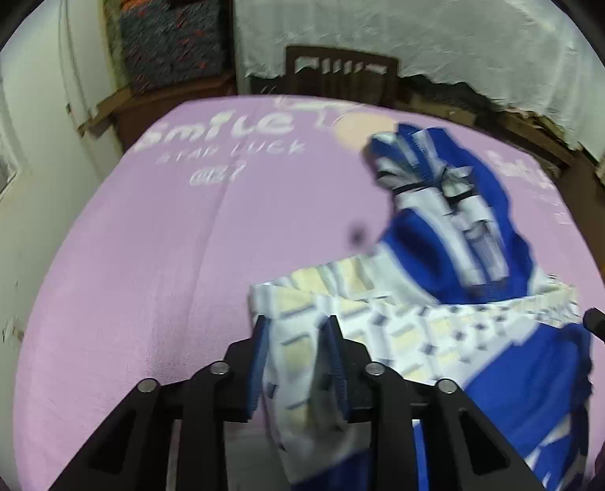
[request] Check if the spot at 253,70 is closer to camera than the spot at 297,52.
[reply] no
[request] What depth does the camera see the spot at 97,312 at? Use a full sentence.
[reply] Along the camera's viewing axis, the spot at 97,312 is 5.5 inches out.
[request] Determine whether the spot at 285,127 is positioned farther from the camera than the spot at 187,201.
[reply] yes
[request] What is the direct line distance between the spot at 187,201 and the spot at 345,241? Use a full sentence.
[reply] The vector from the spot at 187,201 to the spot at 345,241 has a length of 6.1 inches.
